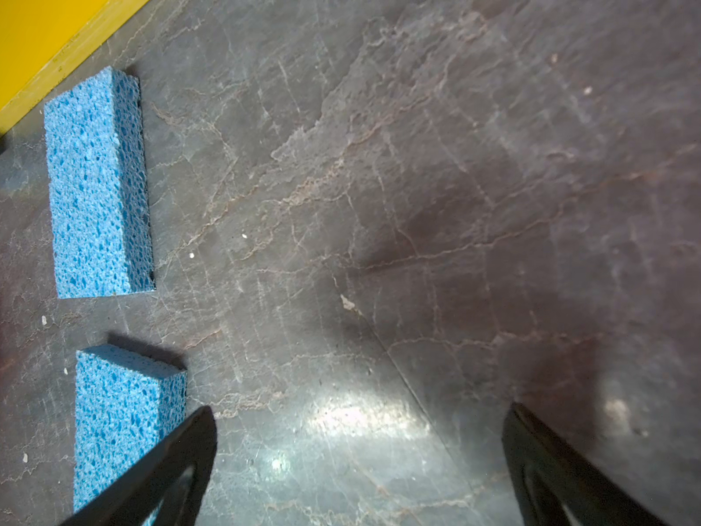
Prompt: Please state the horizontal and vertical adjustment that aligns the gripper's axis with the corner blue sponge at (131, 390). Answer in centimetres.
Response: Left by 11.9 cm, down by 4.5 cm.

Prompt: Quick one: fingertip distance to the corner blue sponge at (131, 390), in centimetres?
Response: ~13.7 cm.

